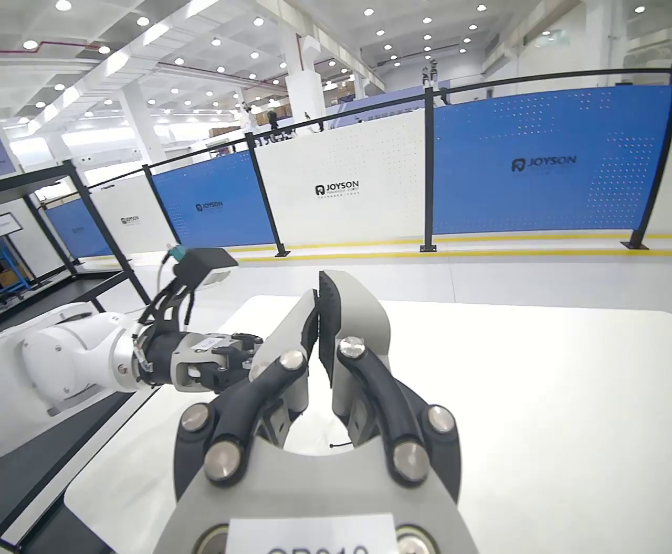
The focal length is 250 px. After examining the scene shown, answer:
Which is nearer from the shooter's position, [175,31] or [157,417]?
[157,417]

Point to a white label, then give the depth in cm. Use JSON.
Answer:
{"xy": [314, 532], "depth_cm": 4.8}

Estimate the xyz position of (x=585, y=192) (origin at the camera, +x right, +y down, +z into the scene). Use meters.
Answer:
(1.799, -0.598, 1.646)

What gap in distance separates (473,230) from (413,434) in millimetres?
2230

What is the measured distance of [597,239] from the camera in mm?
1782

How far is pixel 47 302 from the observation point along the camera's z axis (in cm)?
71.6

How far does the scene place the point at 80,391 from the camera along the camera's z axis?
0.261 metres

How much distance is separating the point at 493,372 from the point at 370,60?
7.102m

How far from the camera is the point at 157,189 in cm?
232.7

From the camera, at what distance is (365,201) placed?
194.6 cm

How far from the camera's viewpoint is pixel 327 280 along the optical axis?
108 millimetres

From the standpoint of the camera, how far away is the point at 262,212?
7.167 ft

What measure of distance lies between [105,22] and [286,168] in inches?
120.81

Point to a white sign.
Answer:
[7,222]

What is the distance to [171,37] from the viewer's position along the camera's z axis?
287.6cm

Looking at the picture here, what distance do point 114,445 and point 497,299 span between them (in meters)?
1.754

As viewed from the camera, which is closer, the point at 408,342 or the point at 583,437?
the point at 583,437

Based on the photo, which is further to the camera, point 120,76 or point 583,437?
point 120,76

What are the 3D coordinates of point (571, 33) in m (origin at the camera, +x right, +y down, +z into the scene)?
(3.675, -3.705, 3.231)
